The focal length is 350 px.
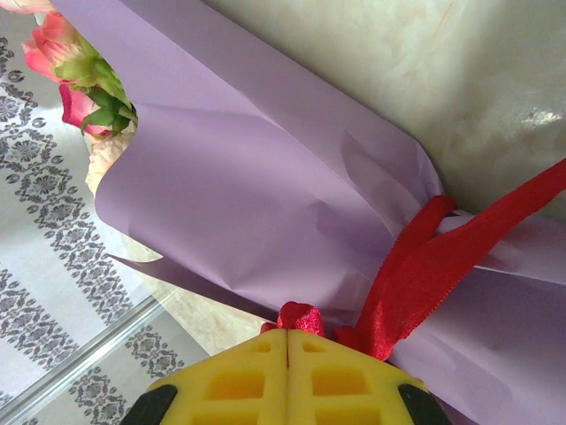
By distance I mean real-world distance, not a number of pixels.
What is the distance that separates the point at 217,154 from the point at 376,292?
11.5 centimetres

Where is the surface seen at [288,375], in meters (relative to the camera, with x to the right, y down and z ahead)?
(0.001, 0.031, 0.067)

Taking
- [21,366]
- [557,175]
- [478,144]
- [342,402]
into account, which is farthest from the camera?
[21,366]

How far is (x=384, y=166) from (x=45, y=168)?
19.05 inches

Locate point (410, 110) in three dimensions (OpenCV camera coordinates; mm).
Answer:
(53, -44, 144)

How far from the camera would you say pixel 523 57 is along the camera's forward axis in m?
0.11

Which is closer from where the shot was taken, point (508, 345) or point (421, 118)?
point (508, 345)

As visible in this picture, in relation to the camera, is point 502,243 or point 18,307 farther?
point 18,307

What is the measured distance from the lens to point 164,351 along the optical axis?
806mm

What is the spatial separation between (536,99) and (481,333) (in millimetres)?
79

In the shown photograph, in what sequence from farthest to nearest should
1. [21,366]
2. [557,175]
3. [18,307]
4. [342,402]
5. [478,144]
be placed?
1. [21,366]
2. [18,307]
3. [478,144]
4. [557,175]
5. [342,402]

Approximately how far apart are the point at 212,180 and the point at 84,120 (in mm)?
179

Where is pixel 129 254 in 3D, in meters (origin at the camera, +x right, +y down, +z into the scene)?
(-0.307, 0.076, 0.693)

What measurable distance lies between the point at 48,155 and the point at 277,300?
0.44 m

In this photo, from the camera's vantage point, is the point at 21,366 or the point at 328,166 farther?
the point at 21,366

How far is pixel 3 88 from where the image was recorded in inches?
14.76

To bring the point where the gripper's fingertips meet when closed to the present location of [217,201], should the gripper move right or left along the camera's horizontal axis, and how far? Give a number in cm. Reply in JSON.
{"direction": "left", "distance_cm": 3.6}

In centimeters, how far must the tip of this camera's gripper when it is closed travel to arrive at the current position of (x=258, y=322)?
33.2

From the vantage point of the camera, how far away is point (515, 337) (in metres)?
0.11

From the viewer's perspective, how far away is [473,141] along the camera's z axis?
13.4 cm

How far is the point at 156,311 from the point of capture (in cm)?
85.4

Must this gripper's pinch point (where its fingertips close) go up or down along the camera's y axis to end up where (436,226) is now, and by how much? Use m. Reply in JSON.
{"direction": "up", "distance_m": 0.032}

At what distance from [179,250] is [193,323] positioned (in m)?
0.53

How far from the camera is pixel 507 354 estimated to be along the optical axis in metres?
0.11

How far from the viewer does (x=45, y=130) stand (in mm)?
434

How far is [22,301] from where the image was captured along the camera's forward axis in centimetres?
56.5

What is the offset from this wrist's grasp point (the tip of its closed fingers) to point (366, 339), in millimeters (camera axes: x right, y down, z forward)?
(27, 6, 23)
